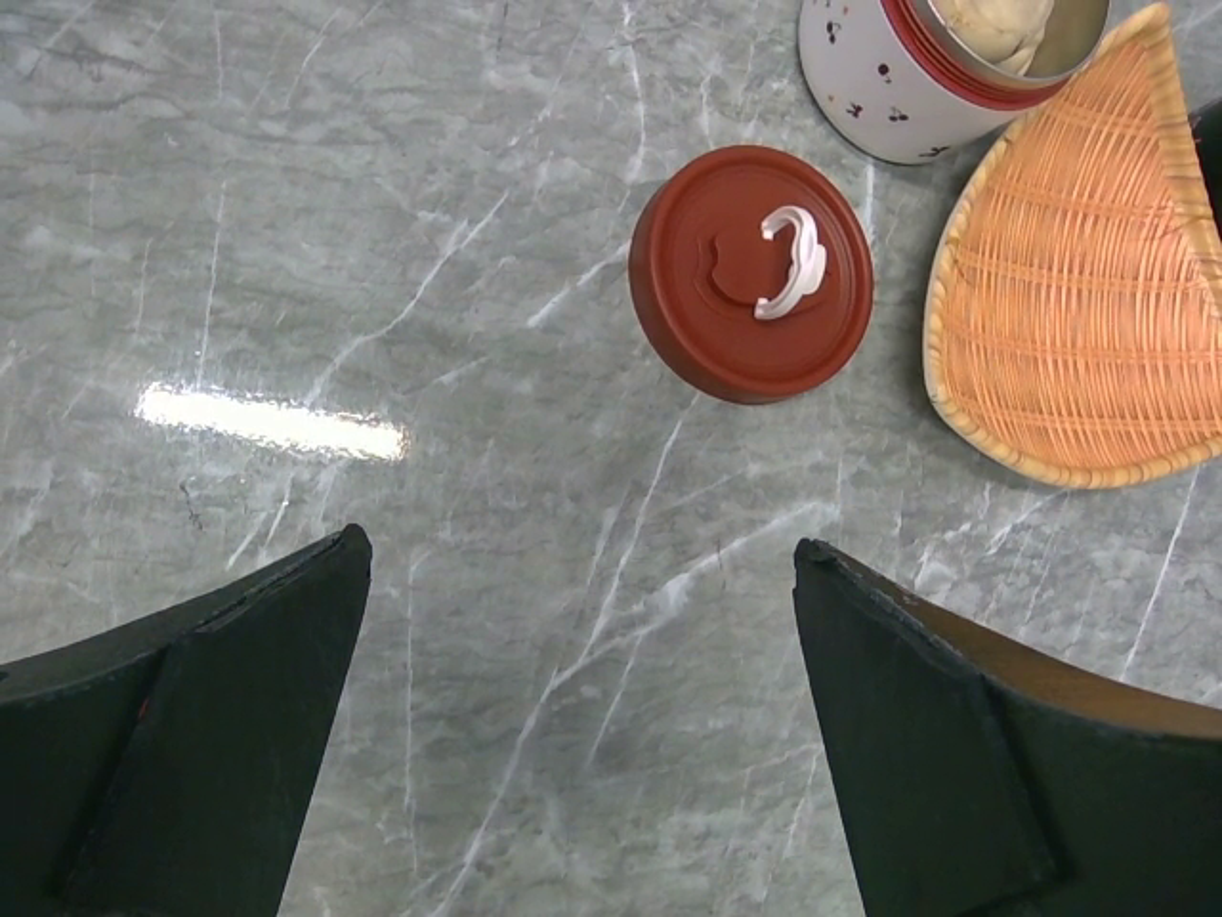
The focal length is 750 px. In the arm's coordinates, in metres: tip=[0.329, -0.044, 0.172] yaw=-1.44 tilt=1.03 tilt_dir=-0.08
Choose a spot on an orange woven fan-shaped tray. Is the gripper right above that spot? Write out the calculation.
Orange woven fan-shaped tray: at (1075, 358)
Spot straight below the gripper: (466, 550)
Offset right in the picture ≈ 0.318 m
Offset up in the picture ≈ 0.105 m
Picture right, in the arm's axes = (cos(yaw), sin(yaw)) = (cos(-1.44), sin(-1.44)) = (0.130, -0.991)
Picture up, in the arm's axes = (-sin(yaw), cos(yaw)) = (0.991, 0.130)
Move = offset right × picture right + offset up × picture up = 0.318 × (0.130, -0.991) + 0.105 × (0.991, 0.130) = (0.145, -0.301) m
New position = tip + move = (0.329, -0.044) + (0.145, -0.301) = (0.474, -0.345) m
Length of the move = √(0.145² + (-0.301)²) = 0.334 m
Lined up (within 0.02 m)? 0.334 ≥ 0.02, so no
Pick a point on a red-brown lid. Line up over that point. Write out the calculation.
Red-brown lid: at (701, 262)
Spot straight below the gripper: (466, 550)
Offset right in the picture ≈ 0.093 m
Offset up in the picture ≈ 0.125 m
Picture right, in the arm's axes = (cos(yaw), sin(yaw)) = (cos(-1.44), sin(-1.44)) = (0.130, -0.991)
Picture up, in the arm's axes = (-sin(yaw), cos(yaw)) = (0.991, 0.130)
Move = offset right × picture right + offset up × picture up = 0.093 × (0.130, -0.991) + 0.125 × (0.991, 0.130) = (0.136, -0.076) m
New position = tip + move = (0.329, -0.044) + (0.136, -0.076) = (0.465, -0.120) m
Length of the move = √(0.136² + (-0.076)²) = 0.156 m
Already lined up (within 0.02 m)? 0.156 ≥ 0.02, so no
